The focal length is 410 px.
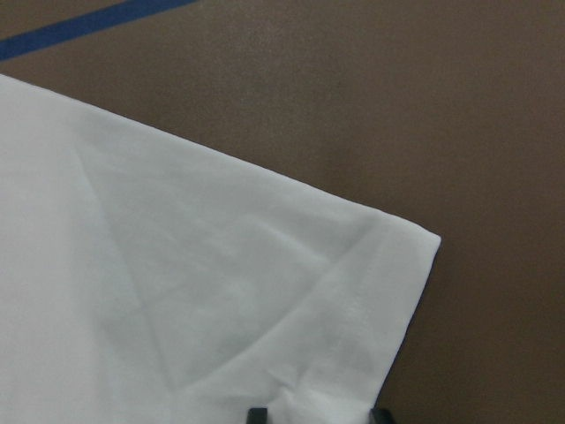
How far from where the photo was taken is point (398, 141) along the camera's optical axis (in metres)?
0.17

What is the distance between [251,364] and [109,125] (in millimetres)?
117

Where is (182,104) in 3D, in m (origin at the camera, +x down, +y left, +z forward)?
(-0.046, 0.044, 0.177)

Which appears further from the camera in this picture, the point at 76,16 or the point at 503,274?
the point at 76,16

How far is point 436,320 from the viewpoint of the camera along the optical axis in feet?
0.52

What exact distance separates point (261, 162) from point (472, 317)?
0.341ft

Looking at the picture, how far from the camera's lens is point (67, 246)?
17.2cm

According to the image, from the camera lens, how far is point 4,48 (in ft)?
0.61

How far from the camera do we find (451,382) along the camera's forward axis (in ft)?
0.51

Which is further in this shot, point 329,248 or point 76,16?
point 76,16

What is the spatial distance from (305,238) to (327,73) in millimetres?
71

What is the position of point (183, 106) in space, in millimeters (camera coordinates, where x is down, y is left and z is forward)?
(-45, 44, 177)

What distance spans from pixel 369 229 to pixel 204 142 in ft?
0.26

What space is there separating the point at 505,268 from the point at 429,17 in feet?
0.36

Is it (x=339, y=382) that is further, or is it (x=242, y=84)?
(x=242, y=84)

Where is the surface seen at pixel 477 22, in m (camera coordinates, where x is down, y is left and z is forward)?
(-0.080, -0.083, 0.174)

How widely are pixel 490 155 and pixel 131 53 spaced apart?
6.30 inches

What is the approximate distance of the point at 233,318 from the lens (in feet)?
0.54

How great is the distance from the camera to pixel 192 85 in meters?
0.18

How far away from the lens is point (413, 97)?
17.1 cm

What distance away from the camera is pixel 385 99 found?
172 millimetres
